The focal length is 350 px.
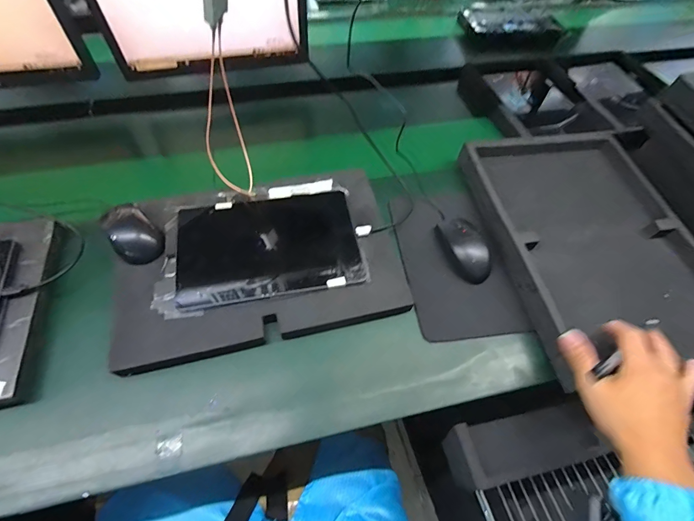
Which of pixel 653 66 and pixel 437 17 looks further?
pixel 437 17

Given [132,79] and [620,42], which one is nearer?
[132,79]

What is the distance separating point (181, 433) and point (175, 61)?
663 mm

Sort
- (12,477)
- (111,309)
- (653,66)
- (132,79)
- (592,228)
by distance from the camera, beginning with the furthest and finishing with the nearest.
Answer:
1. (653,66)
2. (132,79)
3. (592,228)
4. (111,309)
5. (12,477)

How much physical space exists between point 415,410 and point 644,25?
1.342 meters

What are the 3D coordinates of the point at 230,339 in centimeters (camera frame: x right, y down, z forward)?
(-14.5, 9.9, 43.4)

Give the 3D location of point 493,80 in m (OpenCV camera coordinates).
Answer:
(0.336, -0.411, 0.815)

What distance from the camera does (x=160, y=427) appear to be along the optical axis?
40.2cm

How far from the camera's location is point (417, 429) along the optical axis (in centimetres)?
88.2

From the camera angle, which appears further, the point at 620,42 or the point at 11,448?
the point at 620,42

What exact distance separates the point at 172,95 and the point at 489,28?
0.810 meters

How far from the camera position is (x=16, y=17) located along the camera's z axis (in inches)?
25.02

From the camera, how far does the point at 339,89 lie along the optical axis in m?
0.794

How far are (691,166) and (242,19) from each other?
31.68 inches

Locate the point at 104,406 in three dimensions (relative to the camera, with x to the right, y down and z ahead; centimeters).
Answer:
(-28.7, 17.3, 40.7)

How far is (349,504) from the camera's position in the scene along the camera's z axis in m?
0.499

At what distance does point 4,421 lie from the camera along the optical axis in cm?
38.4

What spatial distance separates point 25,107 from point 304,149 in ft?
1.765

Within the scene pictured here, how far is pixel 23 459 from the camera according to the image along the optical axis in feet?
1.212

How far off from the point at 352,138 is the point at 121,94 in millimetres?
470

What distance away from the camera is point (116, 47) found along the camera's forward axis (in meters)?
0.635

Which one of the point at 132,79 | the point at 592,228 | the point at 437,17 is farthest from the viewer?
the point at 437,17

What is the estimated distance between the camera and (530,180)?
60.1cm
